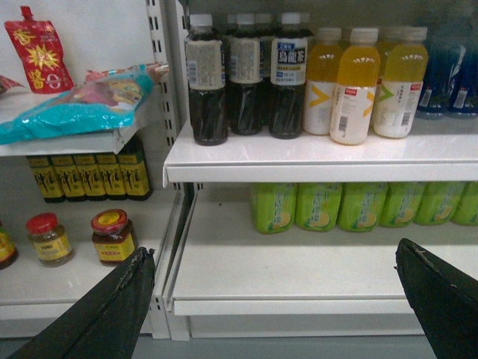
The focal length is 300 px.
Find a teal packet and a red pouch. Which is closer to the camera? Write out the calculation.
Teal packet: pixel (81, 105), depth ≈ 45.0 cm
Red pouch: pixel (36, 45), depth ≈ 66.7 cm
Compare the depths: 45.0 < 66.7
Closer to the camera: teal packet
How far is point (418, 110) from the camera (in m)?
0.669
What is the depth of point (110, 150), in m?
0.465
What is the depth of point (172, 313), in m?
0.597
